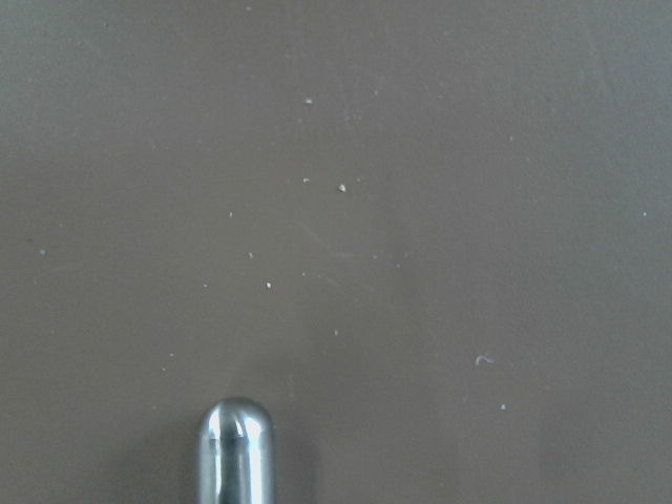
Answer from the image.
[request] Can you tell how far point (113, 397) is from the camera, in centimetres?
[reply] ~16.5 cm.
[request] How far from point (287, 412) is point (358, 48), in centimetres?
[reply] ~12.5 cm.
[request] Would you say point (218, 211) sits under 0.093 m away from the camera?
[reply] Nope.
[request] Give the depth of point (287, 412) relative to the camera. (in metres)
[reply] ~0.163 m.
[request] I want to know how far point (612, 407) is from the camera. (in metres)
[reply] ~0.161 m.
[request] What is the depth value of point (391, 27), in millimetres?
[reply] ~166 mm.
